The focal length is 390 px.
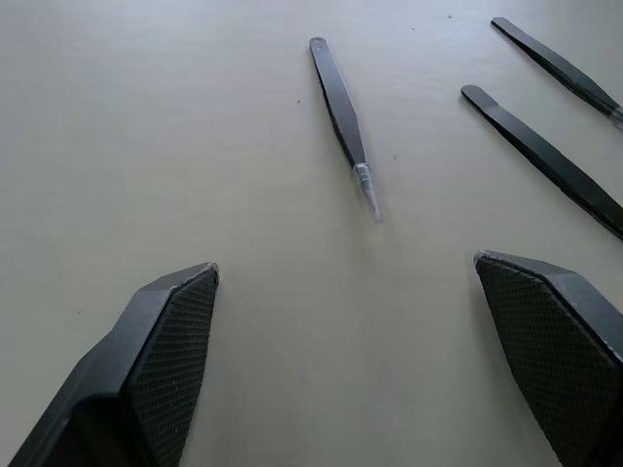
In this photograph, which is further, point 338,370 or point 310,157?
point 310,157

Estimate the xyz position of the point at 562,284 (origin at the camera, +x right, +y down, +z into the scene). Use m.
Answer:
(0.047, 0.010, 0.070)

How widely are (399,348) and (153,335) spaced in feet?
0.192

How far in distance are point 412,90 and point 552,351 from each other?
117mm

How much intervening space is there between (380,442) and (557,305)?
4.6 centimetres

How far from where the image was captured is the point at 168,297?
7.2 centimetres

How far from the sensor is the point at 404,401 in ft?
0.287

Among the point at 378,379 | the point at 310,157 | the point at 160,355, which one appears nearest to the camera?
the point at 160,355

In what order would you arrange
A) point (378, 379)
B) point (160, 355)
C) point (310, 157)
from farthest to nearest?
point (310, 157) → point (378, 379) → point (160, 355)

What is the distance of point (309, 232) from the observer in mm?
112

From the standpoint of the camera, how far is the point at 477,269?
0.100m

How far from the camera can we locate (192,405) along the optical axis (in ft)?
0.256

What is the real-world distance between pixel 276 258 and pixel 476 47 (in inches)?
5.80

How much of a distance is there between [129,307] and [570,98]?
17.9 cm

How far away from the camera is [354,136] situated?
0.425 feet

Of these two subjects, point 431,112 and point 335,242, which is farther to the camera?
point 431,112

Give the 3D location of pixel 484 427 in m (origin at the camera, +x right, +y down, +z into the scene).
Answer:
(0.039, 0.044, 0.084)

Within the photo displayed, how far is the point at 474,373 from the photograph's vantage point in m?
0.092

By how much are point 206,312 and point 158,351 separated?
0.026 metres

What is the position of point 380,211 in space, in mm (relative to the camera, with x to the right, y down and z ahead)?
(21, -6, 117)

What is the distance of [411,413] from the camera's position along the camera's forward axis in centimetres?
8.6

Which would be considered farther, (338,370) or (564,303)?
(338,370)

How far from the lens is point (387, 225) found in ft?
0.374
